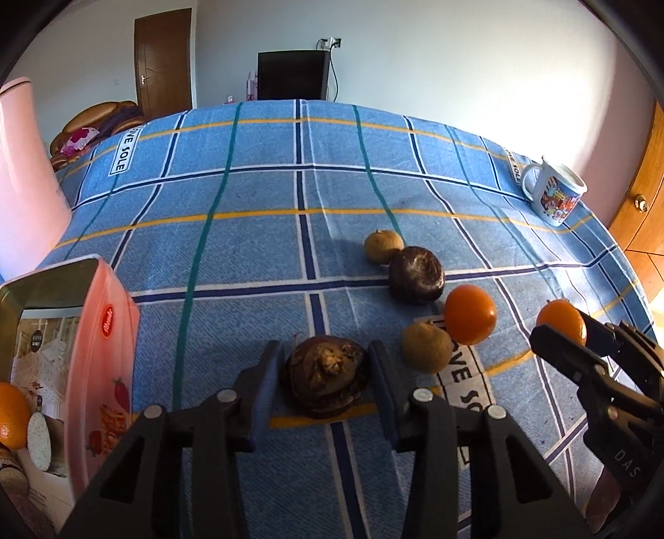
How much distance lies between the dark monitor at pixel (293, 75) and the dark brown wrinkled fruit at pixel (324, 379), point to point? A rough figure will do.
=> Just about 1792 mm.
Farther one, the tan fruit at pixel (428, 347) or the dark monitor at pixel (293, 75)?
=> Farther: the dark monitor
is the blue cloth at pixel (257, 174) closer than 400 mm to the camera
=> Yes.
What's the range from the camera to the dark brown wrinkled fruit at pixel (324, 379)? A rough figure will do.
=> Somewhere near 98 mm.
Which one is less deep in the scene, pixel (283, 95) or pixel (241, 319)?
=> Pixel (241, 319), I think.
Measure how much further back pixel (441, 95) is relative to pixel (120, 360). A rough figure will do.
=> 772 mm, approximately.
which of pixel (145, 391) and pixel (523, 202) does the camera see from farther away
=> My answer is pixel (523, 202).
